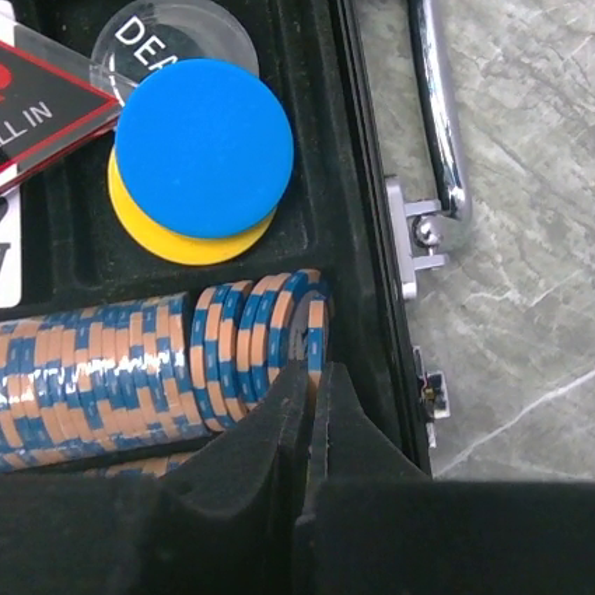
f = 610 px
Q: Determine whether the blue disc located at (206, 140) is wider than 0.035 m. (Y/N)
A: Y.
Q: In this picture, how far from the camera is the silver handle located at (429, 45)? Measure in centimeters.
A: ~19.3 cm.
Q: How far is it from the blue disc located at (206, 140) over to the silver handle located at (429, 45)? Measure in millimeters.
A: ~79 mm.
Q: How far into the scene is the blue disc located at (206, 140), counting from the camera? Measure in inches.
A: ~6.7 in.
